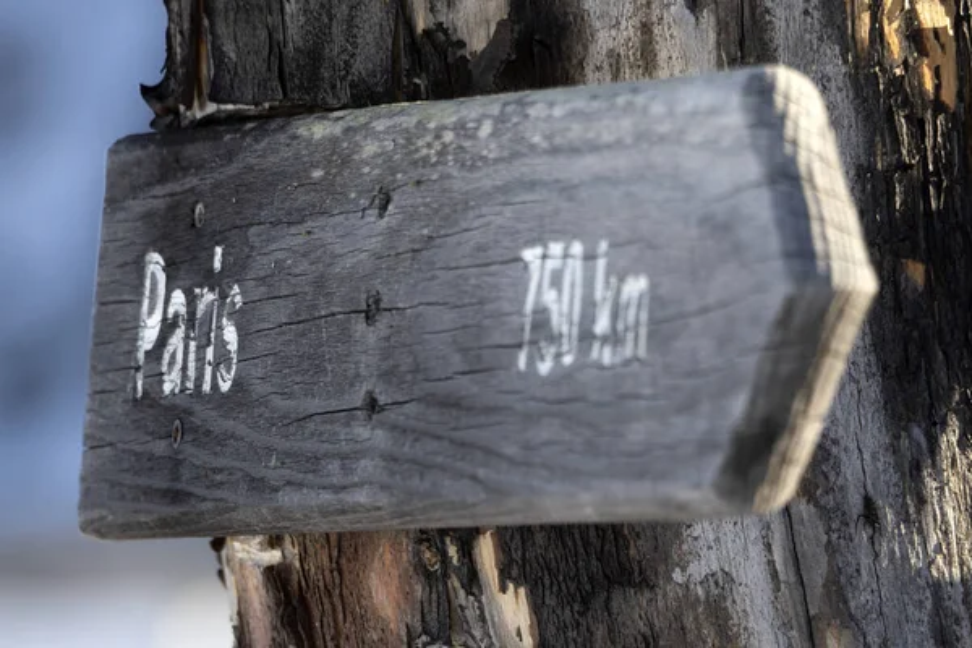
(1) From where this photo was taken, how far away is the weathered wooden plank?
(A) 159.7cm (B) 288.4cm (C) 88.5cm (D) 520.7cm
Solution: (C) 88.5cm
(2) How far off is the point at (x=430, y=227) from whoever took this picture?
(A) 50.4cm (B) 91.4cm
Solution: (B) 91.4cm
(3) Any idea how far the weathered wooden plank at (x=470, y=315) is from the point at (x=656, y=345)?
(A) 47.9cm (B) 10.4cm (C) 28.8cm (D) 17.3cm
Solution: (B) 10.4cm
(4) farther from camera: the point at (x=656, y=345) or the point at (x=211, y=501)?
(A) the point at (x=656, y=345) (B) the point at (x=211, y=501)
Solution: (B) the point at (x=211, y=501)
